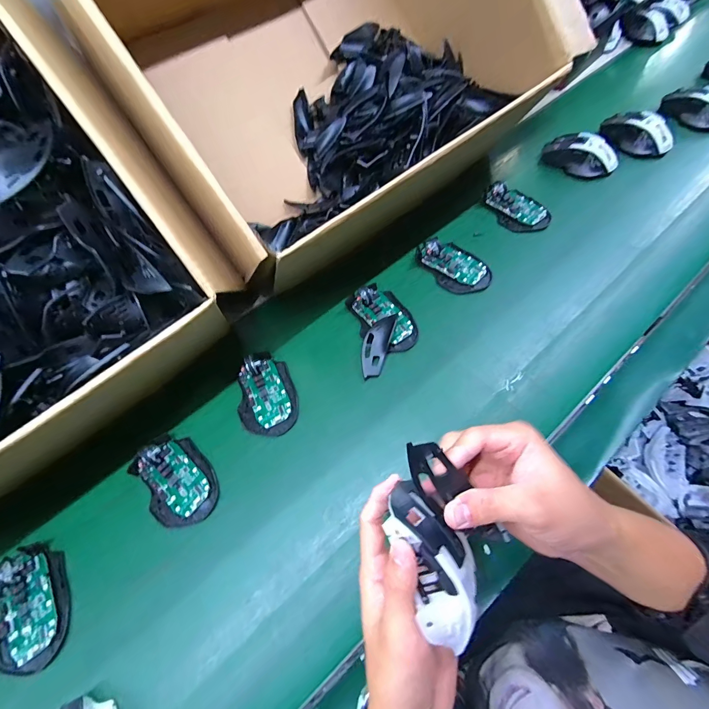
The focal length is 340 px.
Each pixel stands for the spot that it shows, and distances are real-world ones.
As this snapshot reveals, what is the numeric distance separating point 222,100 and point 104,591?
64.8cm

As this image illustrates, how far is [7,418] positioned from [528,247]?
0.648 m

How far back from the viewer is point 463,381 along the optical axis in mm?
424

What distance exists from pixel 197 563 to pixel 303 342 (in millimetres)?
282

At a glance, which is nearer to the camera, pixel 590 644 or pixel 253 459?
pixel 590 644

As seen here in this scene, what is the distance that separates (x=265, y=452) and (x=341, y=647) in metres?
0.201

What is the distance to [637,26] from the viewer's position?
2.452 feet

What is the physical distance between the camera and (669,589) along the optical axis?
24.9cm

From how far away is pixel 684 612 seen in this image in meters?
0.246

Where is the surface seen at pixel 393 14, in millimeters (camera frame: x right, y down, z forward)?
(68, -598, 597)

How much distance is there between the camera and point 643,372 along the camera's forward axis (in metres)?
0.405

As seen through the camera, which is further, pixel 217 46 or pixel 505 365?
pixel 217 46

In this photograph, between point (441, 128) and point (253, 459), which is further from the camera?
point (441, 128)

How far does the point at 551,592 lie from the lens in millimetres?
385

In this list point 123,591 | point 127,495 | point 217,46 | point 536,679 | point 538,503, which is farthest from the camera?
point 217,46

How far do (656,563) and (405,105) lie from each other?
609mm

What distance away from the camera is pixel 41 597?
347mm

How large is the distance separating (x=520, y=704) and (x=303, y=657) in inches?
7.06

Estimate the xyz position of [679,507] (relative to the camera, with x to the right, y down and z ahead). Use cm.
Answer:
(48.9, 23.0, 51.1)

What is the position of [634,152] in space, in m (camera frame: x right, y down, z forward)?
(0.480, -0.345, 0.580)

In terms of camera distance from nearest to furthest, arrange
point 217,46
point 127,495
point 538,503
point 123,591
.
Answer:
point 538,503 → point 123,591 → point 127,495 → point 217,46

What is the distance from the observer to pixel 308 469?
40.4 cm

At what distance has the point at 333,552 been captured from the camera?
0.347 metres
